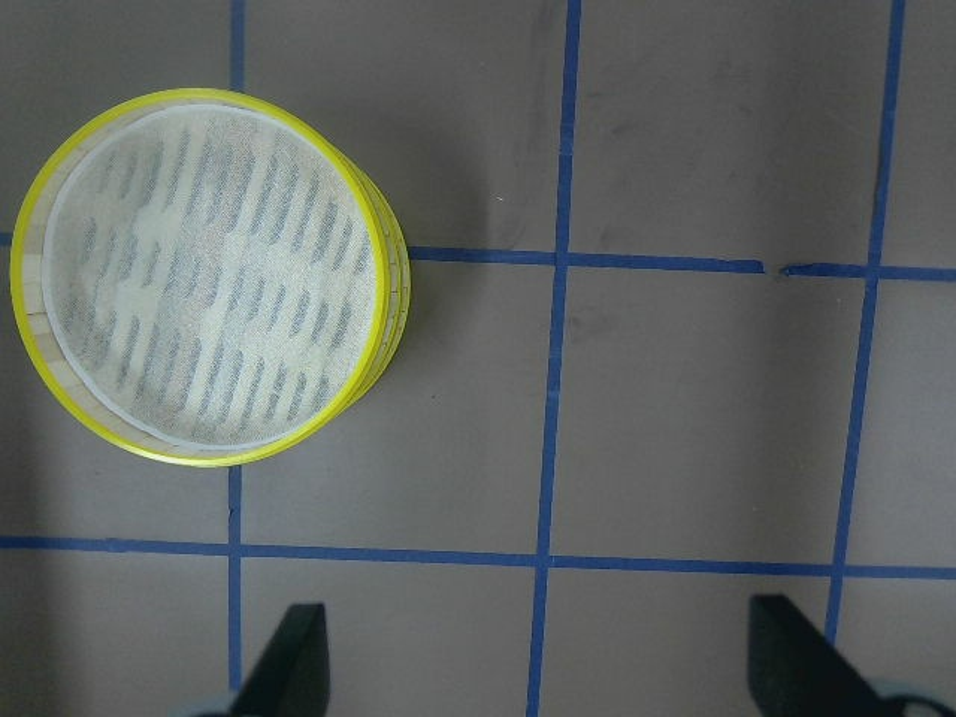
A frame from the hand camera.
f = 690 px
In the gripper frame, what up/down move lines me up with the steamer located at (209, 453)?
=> 25 millimetres down
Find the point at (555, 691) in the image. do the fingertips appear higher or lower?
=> Higher
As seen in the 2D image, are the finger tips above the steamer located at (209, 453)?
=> Nope
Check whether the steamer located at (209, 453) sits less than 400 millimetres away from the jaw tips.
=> Yep
